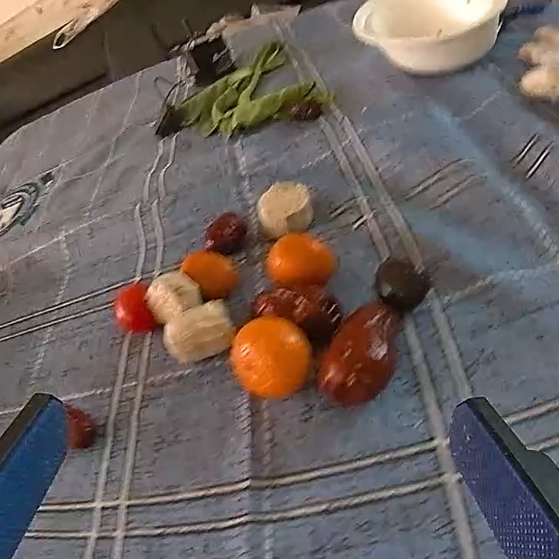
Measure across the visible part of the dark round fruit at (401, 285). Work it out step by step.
True size ≈ 2.5 cm
Opposite edges: (377, 271), (423, 299)
Apparent size = √((423 - 377)² + (299 - 271)²) = 54 px
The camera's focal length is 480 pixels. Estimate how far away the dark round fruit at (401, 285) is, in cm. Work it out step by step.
Depth = focal length · true size / apparent size = 480 · 2.5 / 54 = 22.2 cm
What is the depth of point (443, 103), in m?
0.33
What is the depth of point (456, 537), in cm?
13.4
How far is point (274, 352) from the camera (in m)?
0.19
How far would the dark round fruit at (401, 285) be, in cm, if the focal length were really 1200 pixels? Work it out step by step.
Depth = focal length · true size / apparent size = 1200 · 2.5 / 54 = 55.6 cm
